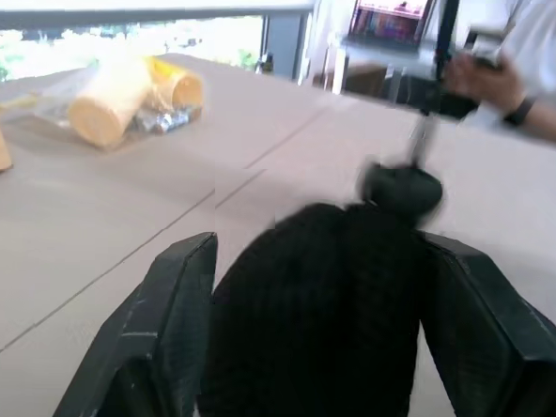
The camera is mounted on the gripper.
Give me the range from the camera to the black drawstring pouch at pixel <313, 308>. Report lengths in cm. About 7.9 centimetres
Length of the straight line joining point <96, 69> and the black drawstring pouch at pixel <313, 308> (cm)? About 37.2 centimetres
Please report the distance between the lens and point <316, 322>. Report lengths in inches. About 3.1 inches
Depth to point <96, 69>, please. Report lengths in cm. About 36.0 centimetres
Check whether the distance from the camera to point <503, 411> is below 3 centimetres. Nope
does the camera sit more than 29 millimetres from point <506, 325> Yep
